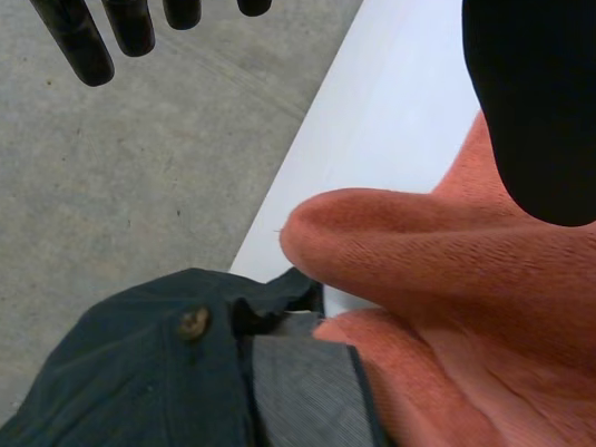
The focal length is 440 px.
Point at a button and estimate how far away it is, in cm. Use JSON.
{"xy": [193, 327], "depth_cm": 20.0}
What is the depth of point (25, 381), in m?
0.541
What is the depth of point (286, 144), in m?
0.642
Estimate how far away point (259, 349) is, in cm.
18.1
